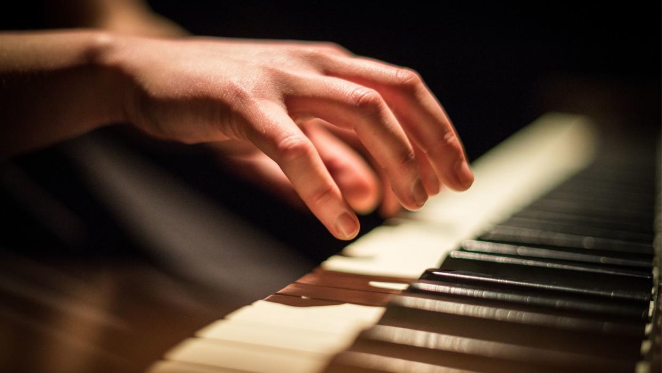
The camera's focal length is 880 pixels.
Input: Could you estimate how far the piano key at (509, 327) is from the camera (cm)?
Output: 30.9
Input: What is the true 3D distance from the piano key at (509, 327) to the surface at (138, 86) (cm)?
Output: 19.2
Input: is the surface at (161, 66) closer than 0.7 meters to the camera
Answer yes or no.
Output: yes
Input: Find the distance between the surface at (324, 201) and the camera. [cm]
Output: 34.8
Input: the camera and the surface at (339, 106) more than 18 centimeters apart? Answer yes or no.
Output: yes
